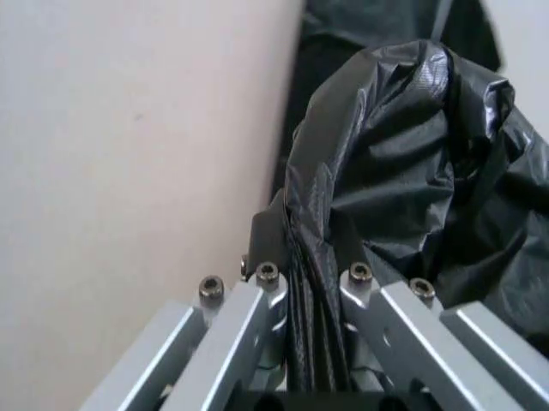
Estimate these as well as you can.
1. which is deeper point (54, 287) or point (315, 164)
point (54, 287)
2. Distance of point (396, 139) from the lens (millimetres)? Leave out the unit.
144
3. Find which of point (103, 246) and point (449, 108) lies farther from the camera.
point (103, 246)
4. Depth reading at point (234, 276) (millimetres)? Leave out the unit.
421
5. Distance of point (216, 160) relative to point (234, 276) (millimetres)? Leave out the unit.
140
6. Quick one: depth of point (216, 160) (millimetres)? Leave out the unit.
355
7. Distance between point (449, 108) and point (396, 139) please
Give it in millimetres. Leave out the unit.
38
